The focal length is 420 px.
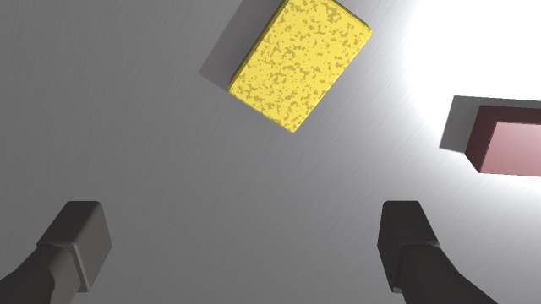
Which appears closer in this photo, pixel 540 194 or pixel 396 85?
pixel 396 85

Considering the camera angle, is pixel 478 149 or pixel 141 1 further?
pixel 478 149

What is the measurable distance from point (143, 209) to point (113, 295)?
0.463ft

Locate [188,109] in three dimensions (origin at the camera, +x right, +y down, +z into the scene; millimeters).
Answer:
(-75, -39, 389)

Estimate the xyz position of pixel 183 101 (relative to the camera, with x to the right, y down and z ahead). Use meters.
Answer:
(-0.080, -0.046, 0.386)

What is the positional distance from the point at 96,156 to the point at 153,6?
162 mm

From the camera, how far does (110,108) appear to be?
0.392 m

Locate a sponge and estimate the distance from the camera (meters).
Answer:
(297, 59), 0.336 meters

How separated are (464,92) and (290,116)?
155 millimetres

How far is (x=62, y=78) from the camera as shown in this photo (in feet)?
1.244

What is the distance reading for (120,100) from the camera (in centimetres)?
38.7

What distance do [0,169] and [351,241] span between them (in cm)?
37.1

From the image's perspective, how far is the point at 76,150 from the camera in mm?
415

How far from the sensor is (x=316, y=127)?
39.3cm

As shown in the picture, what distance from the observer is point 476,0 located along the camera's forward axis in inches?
13.16

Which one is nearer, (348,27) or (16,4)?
(348,27)

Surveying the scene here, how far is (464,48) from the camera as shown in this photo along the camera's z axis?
1.158ft

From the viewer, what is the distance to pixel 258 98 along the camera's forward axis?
0.353m
